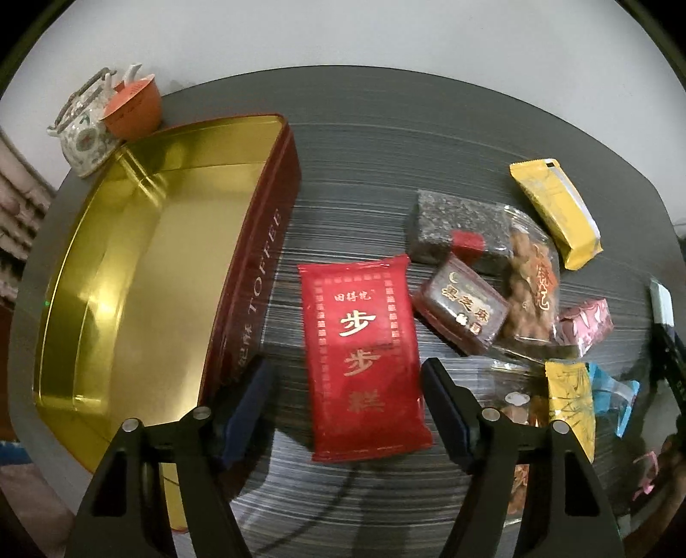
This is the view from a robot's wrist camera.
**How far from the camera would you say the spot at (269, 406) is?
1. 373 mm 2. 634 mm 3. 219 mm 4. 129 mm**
4

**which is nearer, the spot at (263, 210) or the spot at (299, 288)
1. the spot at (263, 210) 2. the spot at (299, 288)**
1

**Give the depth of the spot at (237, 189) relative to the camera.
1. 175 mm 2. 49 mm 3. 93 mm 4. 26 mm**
1

